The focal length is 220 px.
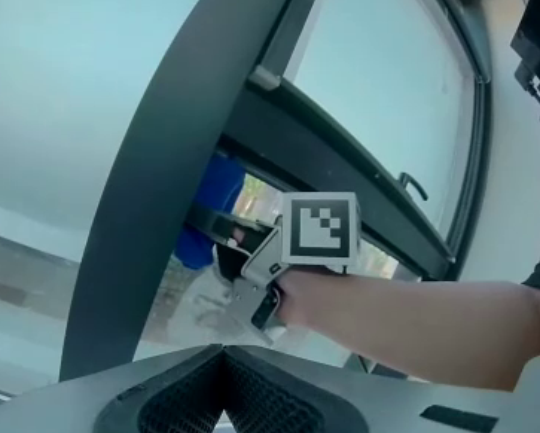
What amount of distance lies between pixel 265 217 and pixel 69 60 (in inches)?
14.93

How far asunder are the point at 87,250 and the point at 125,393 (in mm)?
151

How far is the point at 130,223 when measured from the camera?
166 mm

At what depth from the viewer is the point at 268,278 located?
0.20 metres

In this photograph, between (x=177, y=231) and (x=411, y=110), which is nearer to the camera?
(x=177, y=231)

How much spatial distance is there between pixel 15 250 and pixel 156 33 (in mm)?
353

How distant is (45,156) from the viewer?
18.4cm

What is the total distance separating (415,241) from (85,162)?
0.69 metres

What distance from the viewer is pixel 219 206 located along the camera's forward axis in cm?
27.2

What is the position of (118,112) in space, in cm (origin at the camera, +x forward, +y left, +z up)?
(22.1, 17.6, 13.3)

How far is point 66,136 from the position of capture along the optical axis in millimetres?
194

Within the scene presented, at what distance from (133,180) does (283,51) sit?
228mm

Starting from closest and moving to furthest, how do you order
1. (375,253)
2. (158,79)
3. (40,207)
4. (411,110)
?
1. (158,79)
2. (40,207)
3. (411,110)
4. (375,253)

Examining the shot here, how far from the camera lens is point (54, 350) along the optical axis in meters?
0.23

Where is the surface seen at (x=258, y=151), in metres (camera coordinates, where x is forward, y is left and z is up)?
(0.274, 0.013, 0.081)

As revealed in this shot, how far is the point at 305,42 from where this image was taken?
1.139ft

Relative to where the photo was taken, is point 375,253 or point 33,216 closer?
point 33,216

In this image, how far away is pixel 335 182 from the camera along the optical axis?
353 millimetres

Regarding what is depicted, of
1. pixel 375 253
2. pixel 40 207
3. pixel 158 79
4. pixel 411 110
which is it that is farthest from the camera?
pixel 375 253

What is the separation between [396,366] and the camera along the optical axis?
0.18 m

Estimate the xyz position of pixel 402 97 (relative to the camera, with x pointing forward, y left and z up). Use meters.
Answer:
(0.496, -0.324, 0.282)

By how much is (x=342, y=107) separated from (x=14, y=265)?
1.967ft

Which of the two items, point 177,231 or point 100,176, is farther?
point 100,176
